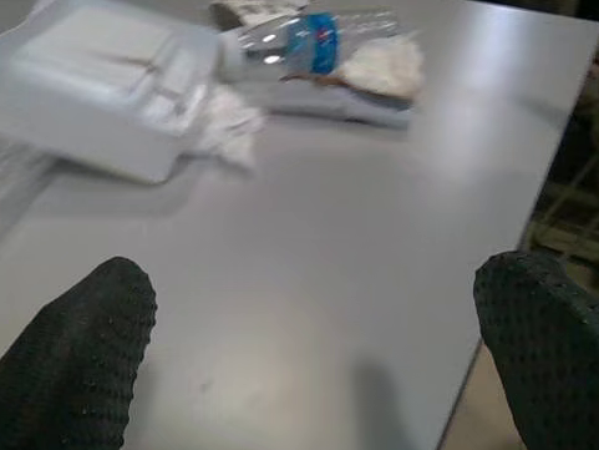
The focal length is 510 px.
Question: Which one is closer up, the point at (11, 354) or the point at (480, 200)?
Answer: The point at (11, 354)

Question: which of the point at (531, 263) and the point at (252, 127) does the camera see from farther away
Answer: The point at (252, 127)

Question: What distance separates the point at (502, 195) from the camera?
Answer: 31.4 centimetres

